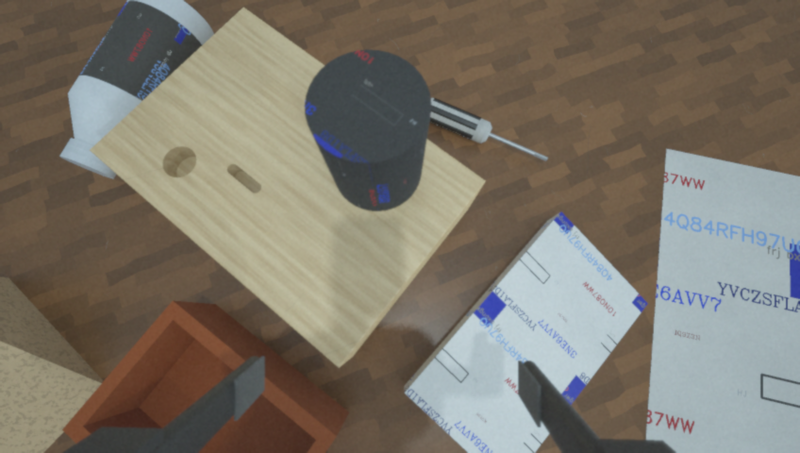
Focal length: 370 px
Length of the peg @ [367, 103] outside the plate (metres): 0.067 m
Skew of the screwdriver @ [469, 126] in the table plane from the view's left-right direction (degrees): 26°
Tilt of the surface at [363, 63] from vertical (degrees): 90°
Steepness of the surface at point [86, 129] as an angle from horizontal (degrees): 31°
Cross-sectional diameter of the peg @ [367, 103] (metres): 0.051 m
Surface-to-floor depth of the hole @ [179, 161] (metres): 0.014 m
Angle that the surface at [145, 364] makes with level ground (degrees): 90°
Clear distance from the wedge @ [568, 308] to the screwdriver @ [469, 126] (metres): 0.042 m
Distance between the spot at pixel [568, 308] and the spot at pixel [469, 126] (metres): 0.140 m
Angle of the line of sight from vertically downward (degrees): 14°
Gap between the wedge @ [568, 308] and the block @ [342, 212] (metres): 0.038 m
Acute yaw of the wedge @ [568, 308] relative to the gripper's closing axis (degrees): 48°
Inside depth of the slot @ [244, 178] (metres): 0.011 m
